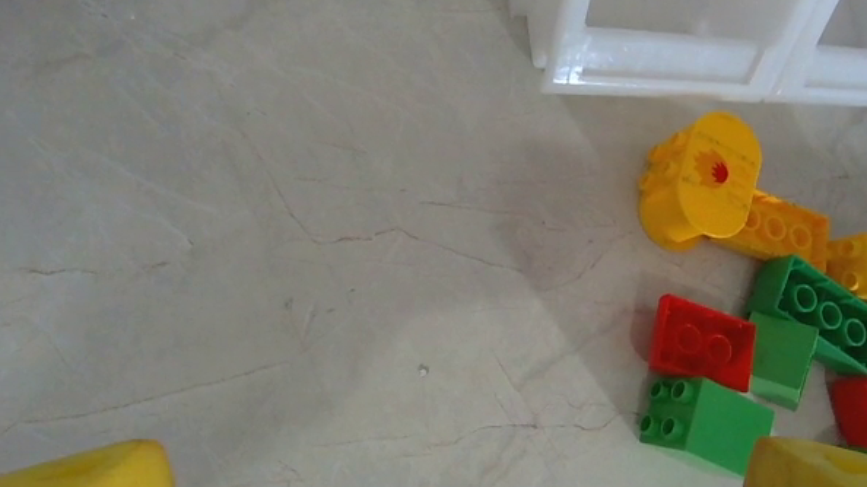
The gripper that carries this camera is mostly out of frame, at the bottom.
Input: whats the distance to the green brick at column 784, row 353 from the gripper fingers
(in mm) Leave out the unit.
Output: 223
Input: Would the gripper have to move left or right to meet the red two-stud brick at column 699, row 340?
Output: right
Input: Does the green lego at column 696, row 416 lie closer than 94 mm to the tips of the claw?
Output: nope
Input: How far forward is the rounded yellow block at column 699, row 178, measured from the fingertips along where the gripper points (mm)? Leave out the unit.
Output: 178
